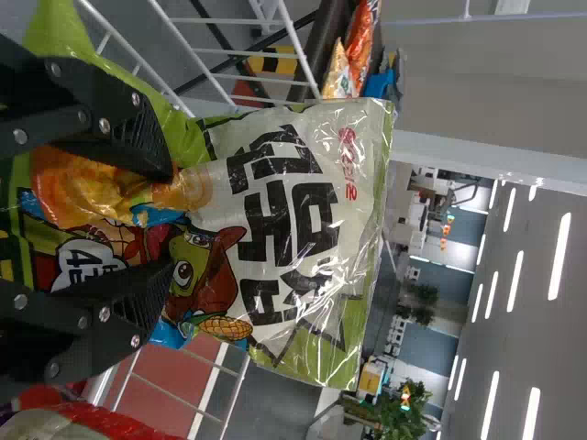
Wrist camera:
Question: Who's closer to the camera, the point at (411, 192) or the point at (69, 218)?
A) the point at (69, 218)
B) the point at (411, 192)
Answer: A) the point at (69, 218)

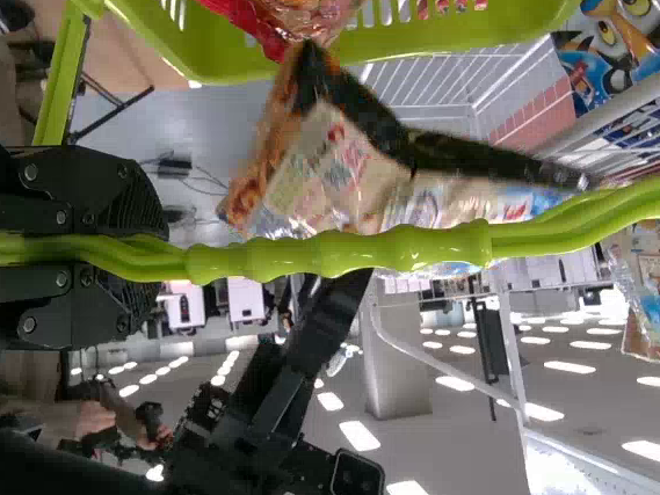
Question: Who's closer to the camera, the point at (263, 426) or the point at (367, 481)?
A) the point at (367, 481)
B) the point at (263, 426)
Answer: B) the point at (263, 426)

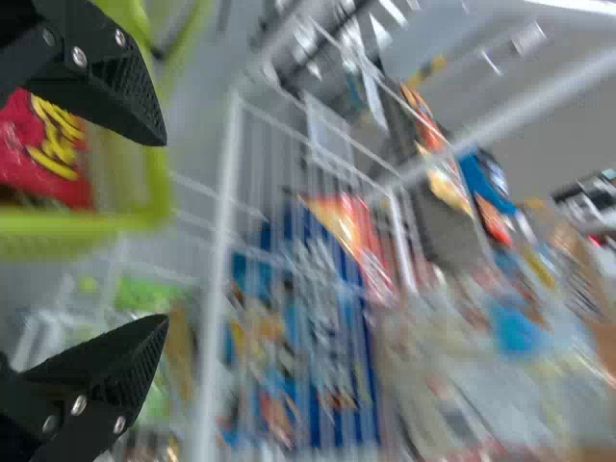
Question: Who's closer to the camera, the point at (433, 293) or the point at (250, 297)?
A) the point at (433, 293)
B) the point at (250, 297)
Answer: A) the point at (433, 293)

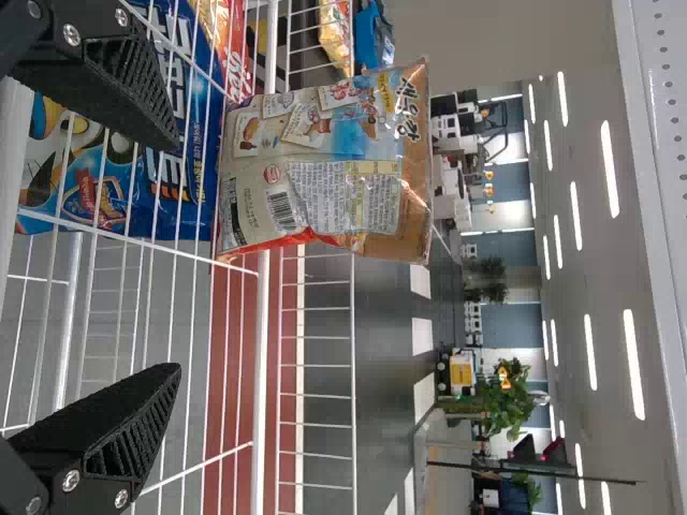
Question: Who's closer to the camera, the point at (360, 190) or the point at (43, 47)?
A) the point at (360, 190)
B) the point at (43, 47)
Answer: B) the point at (43, 47)

